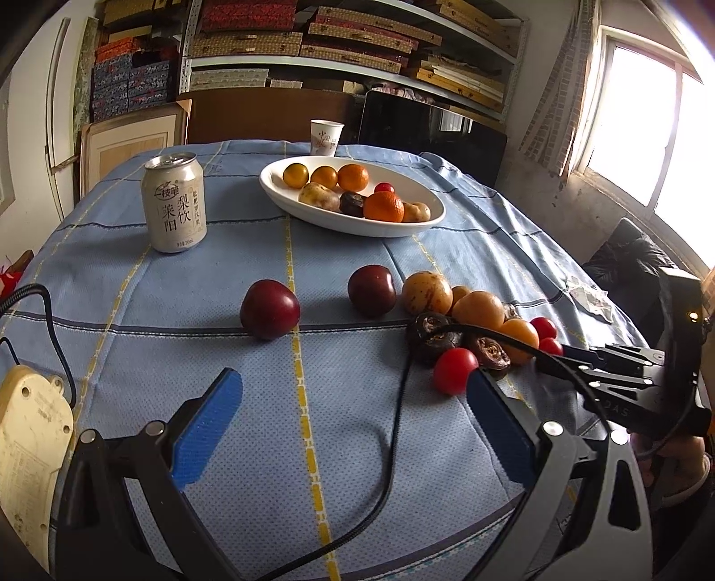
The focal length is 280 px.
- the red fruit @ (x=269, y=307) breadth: 3.9 cm
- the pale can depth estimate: 18.7 cm
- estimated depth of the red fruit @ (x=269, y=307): 16.7 cm
